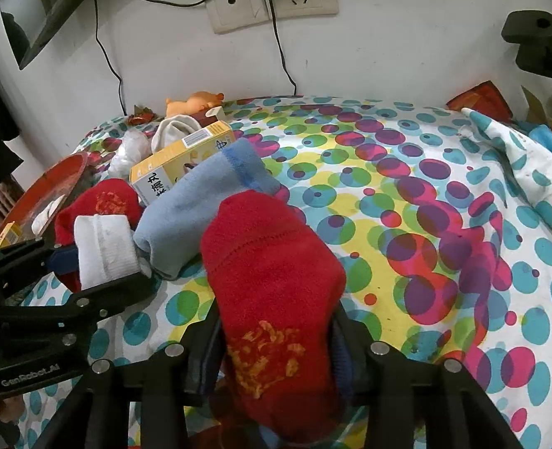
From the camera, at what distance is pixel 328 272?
9.6 centimetres

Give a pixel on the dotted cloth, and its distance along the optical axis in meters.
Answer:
[462, 224], 0.137 meters

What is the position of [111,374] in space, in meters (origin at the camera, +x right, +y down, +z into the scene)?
(-0.052, 0.046, 0.057)

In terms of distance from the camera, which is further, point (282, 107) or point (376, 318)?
point (282, 107)

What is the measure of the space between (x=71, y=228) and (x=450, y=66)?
41.4 centimetres

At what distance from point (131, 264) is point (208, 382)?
9.3 cm

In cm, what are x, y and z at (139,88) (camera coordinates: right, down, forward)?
(-26.3, -26.7, 39.3)

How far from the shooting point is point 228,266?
0.100 metres

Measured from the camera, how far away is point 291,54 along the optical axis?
0.914ft

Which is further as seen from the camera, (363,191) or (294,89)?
(294,89)

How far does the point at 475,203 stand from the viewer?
0.142m

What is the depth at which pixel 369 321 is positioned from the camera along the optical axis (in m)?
0.114

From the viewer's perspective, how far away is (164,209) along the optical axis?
13.9 centimetres

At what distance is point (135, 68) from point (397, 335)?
53.3 cm

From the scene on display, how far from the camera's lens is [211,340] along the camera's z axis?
8.1cm

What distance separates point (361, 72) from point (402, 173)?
6.70 inches

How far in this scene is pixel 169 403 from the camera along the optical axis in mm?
51

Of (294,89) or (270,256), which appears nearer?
(270,256)

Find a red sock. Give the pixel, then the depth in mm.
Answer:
[272, 281], 92 mm
